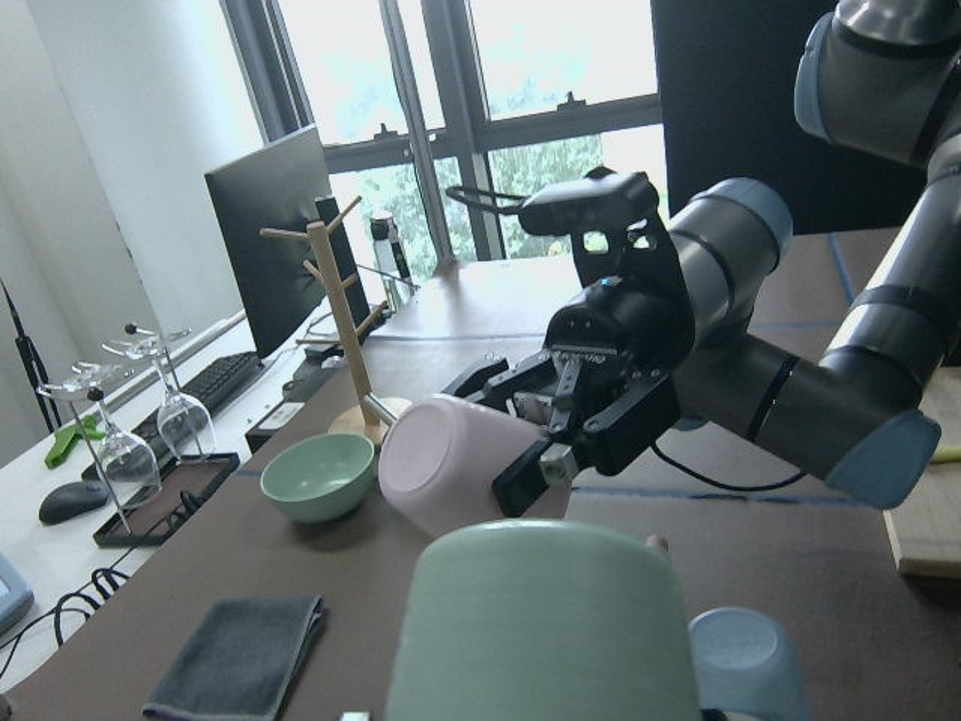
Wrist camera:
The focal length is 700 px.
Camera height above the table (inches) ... 18.5
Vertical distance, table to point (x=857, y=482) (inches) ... 5.3
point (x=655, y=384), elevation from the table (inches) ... 11.0
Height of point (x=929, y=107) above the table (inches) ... 13.8
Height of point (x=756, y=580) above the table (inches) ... 0.0
